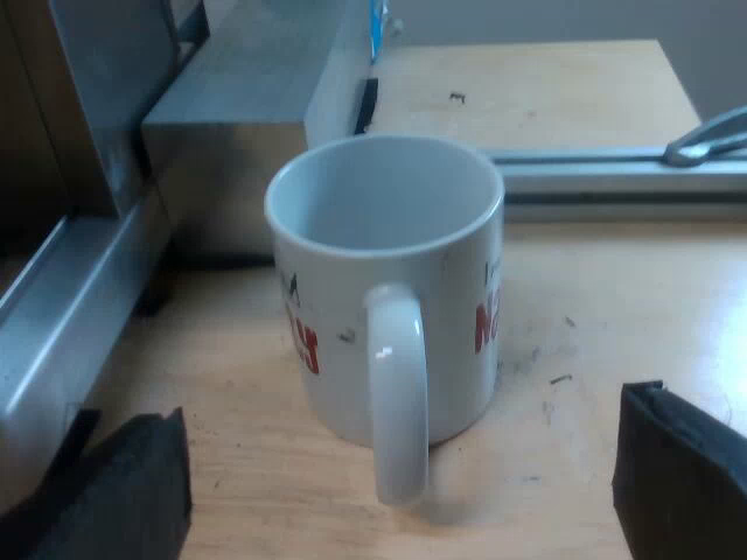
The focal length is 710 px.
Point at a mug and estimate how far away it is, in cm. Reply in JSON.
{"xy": [385, 292], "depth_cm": 22.0}
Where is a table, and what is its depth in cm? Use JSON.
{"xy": [630, 315], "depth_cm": 32.8}
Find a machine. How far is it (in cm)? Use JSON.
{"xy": [70, 292], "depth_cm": 28.0}
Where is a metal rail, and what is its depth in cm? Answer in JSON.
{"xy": [619, 175], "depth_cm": 37.2}
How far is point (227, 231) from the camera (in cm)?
36.8
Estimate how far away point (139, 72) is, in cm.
34.4
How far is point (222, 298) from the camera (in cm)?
35.7
